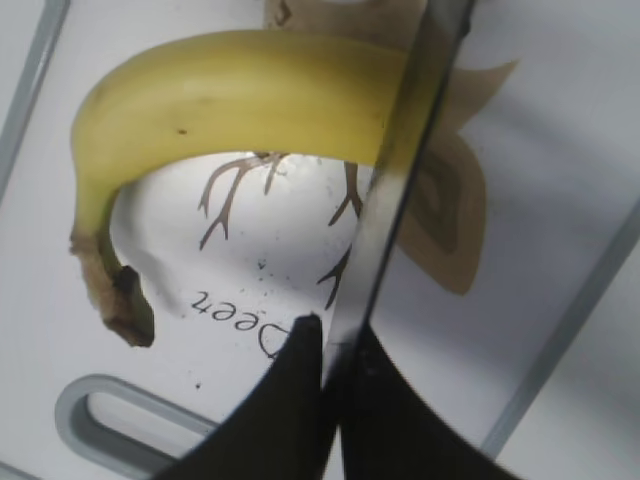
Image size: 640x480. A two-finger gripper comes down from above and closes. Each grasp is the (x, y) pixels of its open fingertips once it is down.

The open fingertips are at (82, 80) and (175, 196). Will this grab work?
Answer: Yes

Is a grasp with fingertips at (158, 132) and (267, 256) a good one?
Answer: No

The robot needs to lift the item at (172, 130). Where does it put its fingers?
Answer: [[149, 7], [292, 194]]

